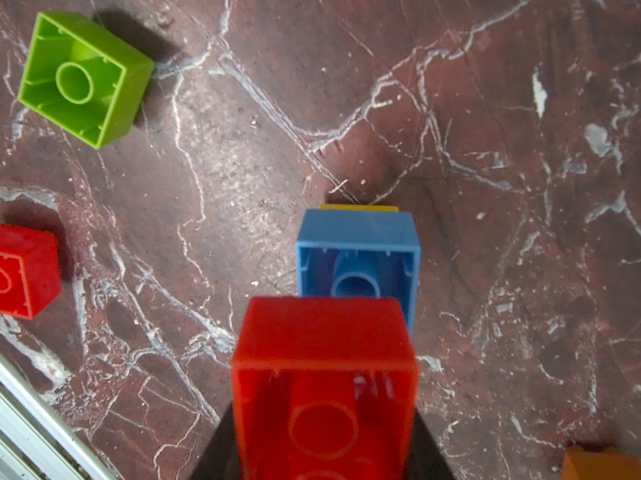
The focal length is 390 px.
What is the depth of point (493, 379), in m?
0.185
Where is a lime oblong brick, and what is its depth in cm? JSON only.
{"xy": [85, 72], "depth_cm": 13.0}
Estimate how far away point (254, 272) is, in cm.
17.8
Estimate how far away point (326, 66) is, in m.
0.142
